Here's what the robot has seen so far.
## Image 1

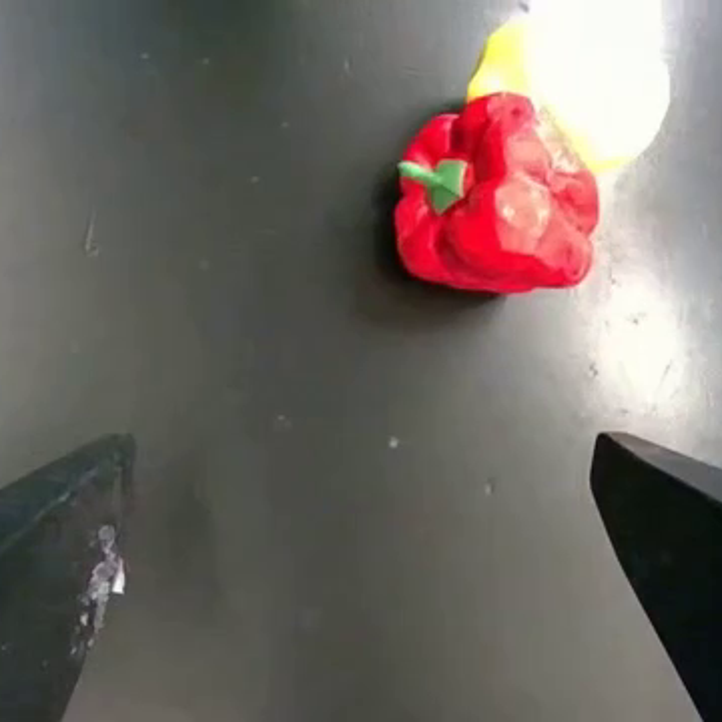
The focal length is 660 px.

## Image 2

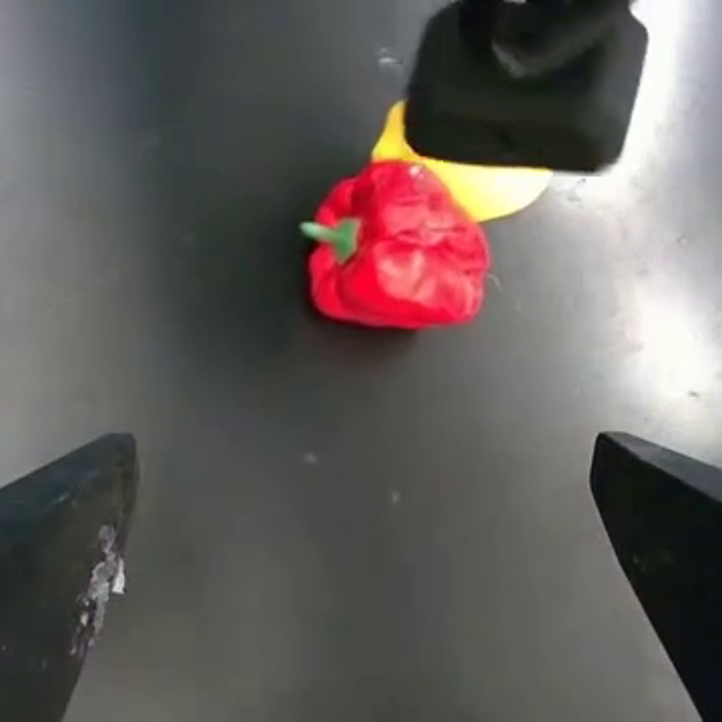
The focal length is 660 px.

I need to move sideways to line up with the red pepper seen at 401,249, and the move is 19 mm right.
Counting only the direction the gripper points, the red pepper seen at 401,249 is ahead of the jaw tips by 166 mm.
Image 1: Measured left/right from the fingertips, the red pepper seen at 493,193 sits 44 mm right.
